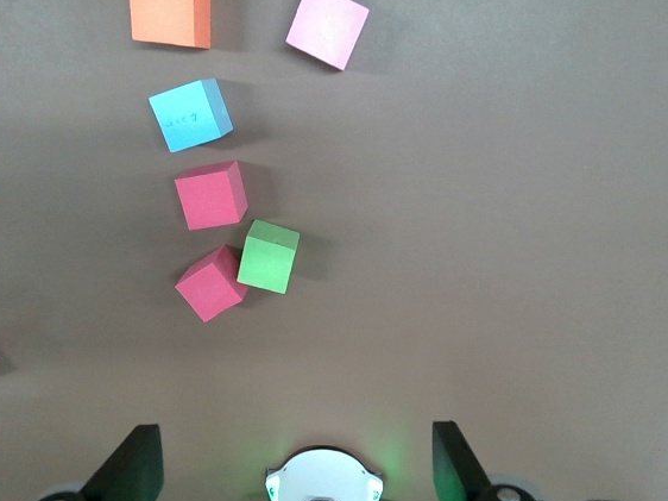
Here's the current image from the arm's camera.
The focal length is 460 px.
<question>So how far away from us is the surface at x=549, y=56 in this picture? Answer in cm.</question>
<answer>Maybe 49.9 centimeters.</answer>
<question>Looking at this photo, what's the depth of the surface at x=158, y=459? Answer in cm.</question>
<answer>Around 14.2 centimeters.</answer>
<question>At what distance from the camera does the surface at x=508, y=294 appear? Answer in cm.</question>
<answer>Roughly 60.9 centimeters.</answer>
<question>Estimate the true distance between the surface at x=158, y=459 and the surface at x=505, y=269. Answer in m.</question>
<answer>About 0.533 meters.</answer>
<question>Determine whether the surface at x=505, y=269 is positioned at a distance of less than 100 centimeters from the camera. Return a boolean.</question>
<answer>True</answer>
